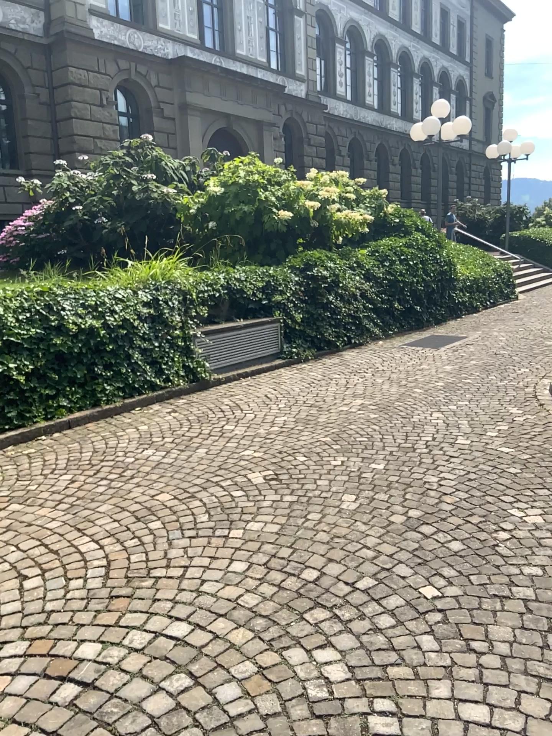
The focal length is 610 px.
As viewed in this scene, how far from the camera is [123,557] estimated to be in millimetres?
3049

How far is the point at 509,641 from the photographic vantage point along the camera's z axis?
234cm

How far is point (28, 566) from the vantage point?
9.76ft

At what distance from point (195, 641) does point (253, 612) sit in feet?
0.95

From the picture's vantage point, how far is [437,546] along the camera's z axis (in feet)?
10.1

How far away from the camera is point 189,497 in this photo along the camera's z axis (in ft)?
12.6

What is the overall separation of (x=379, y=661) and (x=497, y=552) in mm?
1023

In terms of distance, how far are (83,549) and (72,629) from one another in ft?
2.30

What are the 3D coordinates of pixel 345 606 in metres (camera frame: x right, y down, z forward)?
(0.30, 1.05, 2.61)

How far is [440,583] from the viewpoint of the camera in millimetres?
2736

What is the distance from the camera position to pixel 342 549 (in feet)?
10.1

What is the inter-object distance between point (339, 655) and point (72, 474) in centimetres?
270

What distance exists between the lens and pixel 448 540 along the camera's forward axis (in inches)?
123

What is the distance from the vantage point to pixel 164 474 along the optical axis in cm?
431

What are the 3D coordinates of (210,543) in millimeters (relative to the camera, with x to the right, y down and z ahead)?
(-339, 958, 3193)

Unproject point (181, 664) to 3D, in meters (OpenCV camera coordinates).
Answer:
(-0.35, 1.13, 2.27)
